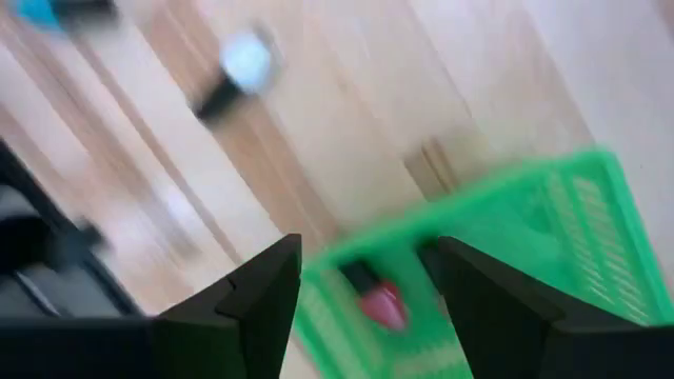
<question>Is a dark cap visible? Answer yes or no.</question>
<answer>Yes.</answer>
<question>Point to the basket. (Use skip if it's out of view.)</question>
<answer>(548,220)</answer>
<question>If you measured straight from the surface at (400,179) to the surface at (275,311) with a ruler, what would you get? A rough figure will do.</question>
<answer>Around 13 centimeters.</answer>
